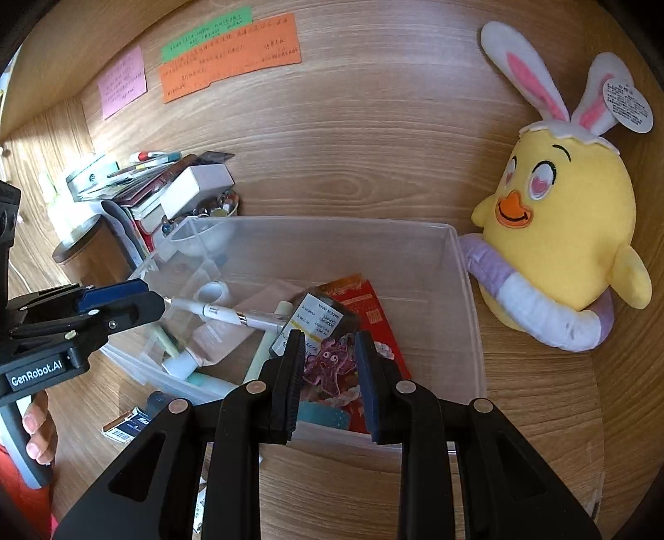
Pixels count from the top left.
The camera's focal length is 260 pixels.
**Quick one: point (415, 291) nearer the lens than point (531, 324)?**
No

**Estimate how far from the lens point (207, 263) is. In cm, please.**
26.8

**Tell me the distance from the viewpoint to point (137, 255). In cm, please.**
27.8

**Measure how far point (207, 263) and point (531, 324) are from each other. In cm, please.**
30.2

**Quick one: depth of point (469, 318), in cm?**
11.8

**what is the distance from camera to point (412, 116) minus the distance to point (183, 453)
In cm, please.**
16.0

